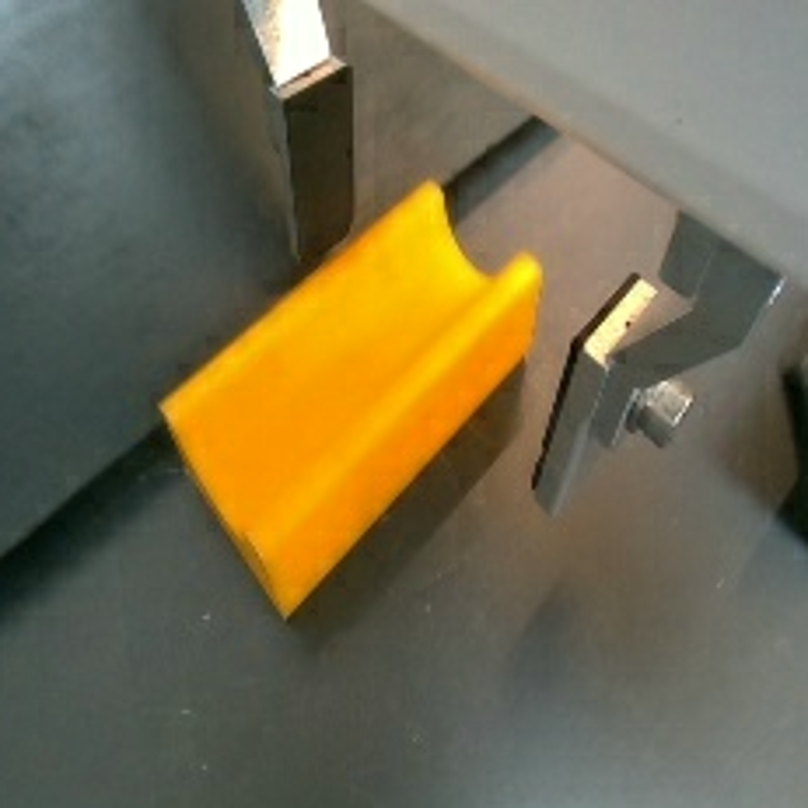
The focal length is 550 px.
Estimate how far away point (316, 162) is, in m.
0.14
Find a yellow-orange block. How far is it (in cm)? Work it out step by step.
Position in the image: (306, 428)
Edges: (222, 513), (461, 253)
Span in pixels = sqrt((461 - 222)**2 + (513 - 253)**2) = 353 px
Actual span ~ 9.7 cm
Depth = focal length * actual span / span in pixels = 550 * 9.7 / 353 = 15.1 cm
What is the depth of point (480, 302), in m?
0.15
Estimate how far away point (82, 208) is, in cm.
15.2
